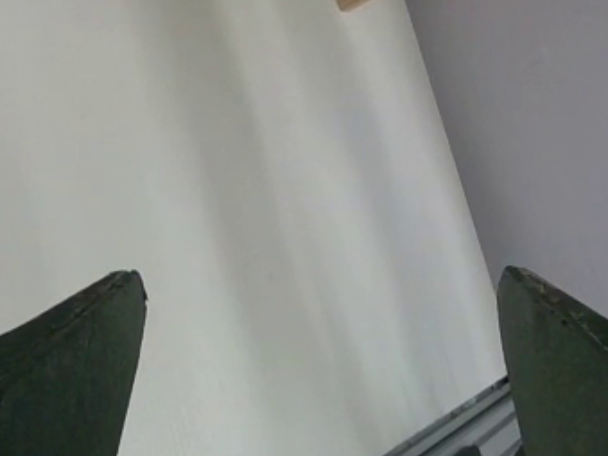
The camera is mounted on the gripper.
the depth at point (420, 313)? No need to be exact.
About 723 mm
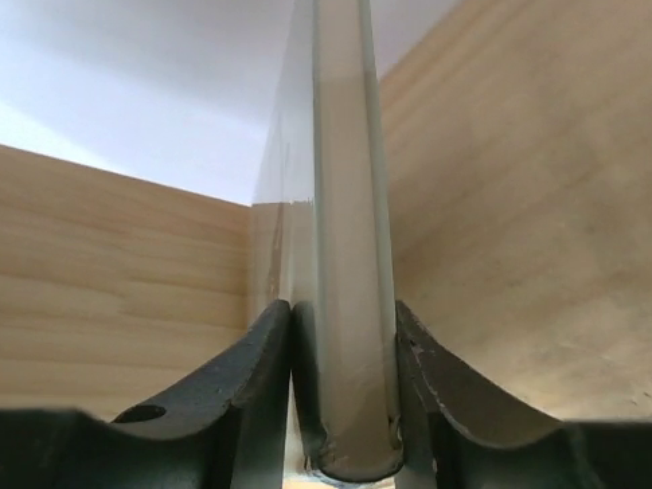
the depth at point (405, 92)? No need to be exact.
About 264 mm
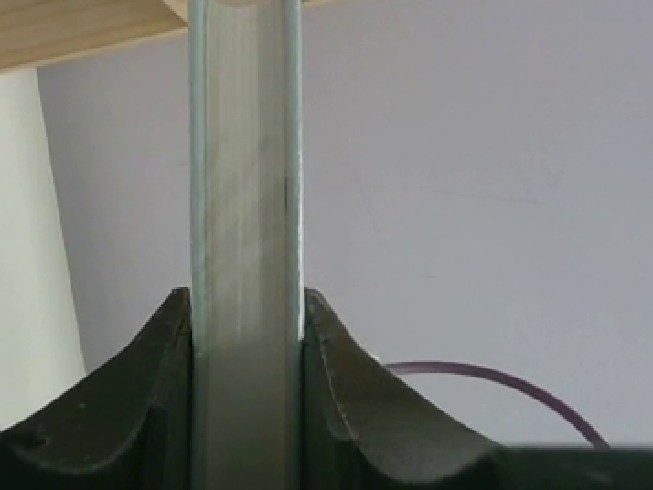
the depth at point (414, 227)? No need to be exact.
About 730 mm
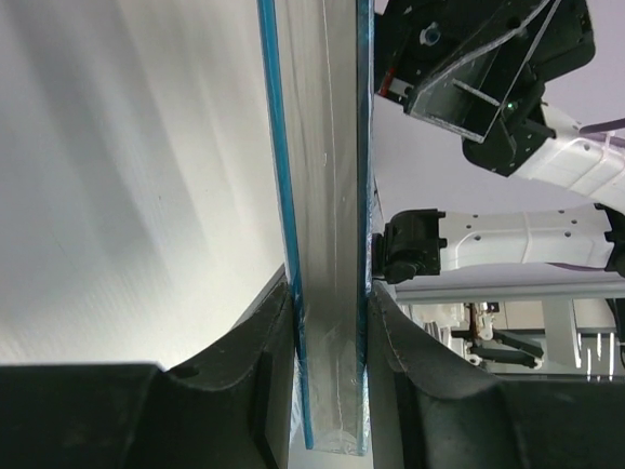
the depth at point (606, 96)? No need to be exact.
About 717 mm
